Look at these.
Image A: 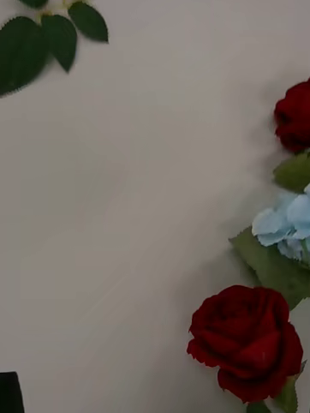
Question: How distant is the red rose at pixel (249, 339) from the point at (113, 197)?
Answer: That's roughly 6.4 inches.

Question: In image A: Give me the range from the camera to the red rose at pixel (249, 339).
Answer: The red rose at pixel (249, 339) sits about 9.4 inches away.

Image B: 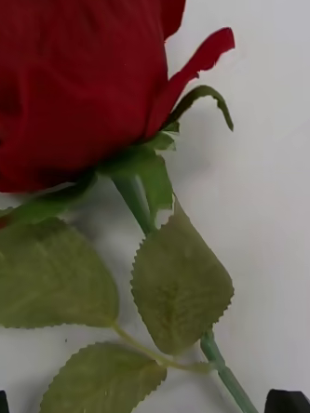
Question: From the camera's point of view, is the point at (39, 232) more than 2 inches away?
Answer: yes

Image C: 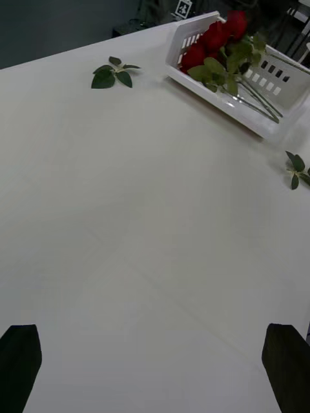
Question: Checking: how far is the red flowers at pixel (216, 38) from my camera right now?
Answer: The depth is 25.5 inches.

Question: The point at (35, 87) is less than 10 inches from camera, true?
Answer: no

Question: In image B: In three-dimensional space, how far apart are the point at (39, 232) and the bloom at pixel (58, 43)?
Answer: It's about 2.1 inches.

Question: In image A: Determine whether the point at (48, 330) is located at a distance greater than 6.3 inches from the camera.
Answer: yes

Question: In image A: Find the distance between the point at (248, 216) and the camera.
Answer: Estimated at 13.2 inches.

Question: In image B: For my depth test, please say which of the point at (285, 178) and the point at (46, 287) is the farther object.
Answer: the point at (285, 178)

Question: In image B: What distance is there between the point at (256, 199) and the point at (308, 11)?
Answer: approx 4.0 inches

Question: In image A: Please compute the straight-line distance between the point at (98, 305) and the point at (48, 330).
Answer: Straight line: 1.7 inches.

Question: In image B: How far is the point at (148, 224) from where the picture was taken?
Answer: The camera is 4.1 inches from the point at (148, 224).

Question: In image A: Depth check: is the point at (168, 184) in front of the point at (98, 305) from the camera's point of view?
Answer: no

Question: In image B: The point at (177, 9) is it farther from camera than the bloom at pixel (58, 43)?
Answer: yes

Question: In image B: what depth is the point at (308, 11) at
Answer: Estimated at 7.4 inches.

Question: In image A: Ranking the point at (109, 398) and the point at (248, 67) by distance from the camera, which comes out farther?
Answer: The more distant is the point at (248, 67).

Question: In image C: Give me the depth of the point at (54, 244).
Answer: 13.4 inches or so.

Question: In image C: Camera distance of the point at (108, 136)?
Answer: About 19.2 inches from the camera.

